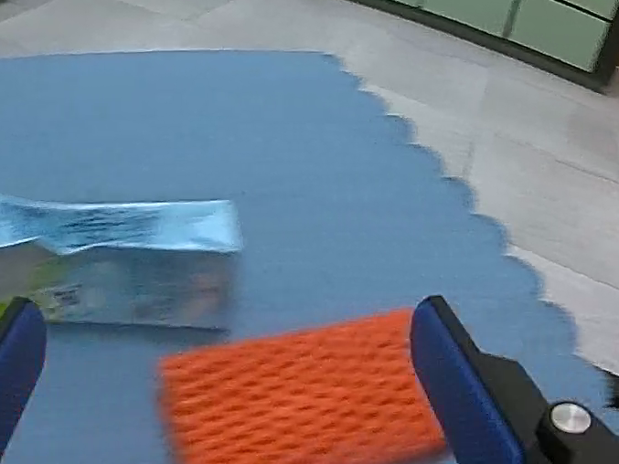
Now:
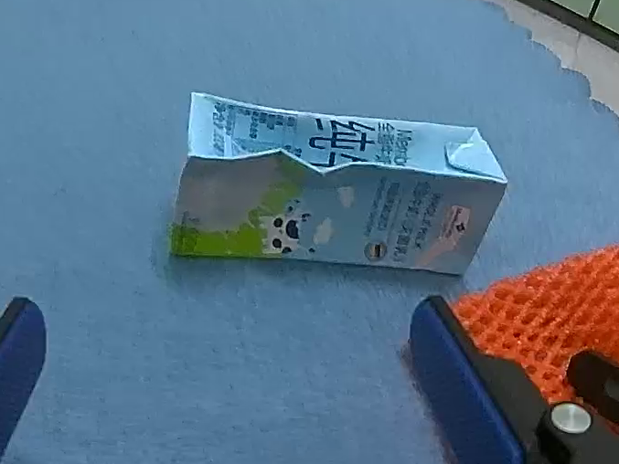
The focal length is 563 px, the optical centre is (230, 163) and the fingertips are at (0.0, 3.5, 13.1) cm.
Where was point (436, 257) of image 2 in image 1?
[197, 315]
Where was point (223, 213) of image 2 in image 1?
[8, 287]
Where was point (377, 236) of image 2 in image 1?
[138, 300]
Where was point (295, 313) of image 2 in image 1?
[81, 366]
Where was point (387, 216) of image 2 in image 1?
[140, 285]
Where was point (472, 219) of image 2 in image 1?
[221, 282]
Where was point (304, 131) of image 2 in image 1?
[58, 220]
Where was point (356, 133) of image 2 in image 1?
[99, 219]
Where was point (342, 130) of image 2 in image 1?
[88, 217]
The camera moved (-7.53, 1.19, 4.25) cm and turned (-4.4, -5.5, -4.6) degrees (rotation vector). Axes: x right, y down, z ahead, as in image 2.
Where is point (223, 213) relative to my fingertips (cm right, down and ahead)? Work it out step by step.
Match in image 1: (8, 287)
Lens distortion: too large to triangulate
Depth ≈ 19.4 cm
Right of the camera = (x - centre x) * depth / focal length = (223 - 230) * 19.4 / 563 = -0.2 cm
Down from the camera = (y - centre y) * depth / focal length = (213 - 163) * 19.4 / 563 = 1.7 cm
Offset = (right, down, depth) - fingertips = (-0.2, 1.7, 19.4) - (0.0, 3.5, 13.1) = (-0.2, -1.8, 6.3) cm
Would closing now pinch that exact spot? no
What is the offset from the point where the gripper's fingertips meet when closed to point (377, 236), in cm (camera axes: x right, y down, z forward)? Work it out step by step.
Match in image 1: (138, 300)
Lens distortion: small
Corrected for the turn = (138, 300) rotated by (4.4, 5.5, 4.6) degrees = (185, 248)
Parallax in x = 185 - 377 = -192 px
Pixels from centre = 185 - 230 = -45 px
Depth = (focal length * move right - pixels from centre * move ahead) / parallax = (563 * (-7.53) - (-45) * 4.25) / (-192) = (-4239.39 - (-191.25)) / (-192) = -4048.14 / (-192) = 21.1 cm
Right of the camera ≈ 5.7 cm
Down from the camera ≈ 2.8 cm
Offset = (right, down, depth) - fingertips = (5.7, 2.8, 21.1) - (0.0, 3.5, 13.1) = (5.7, -0.7, 8.0) cm
Would closing now pinch that exact spot? no
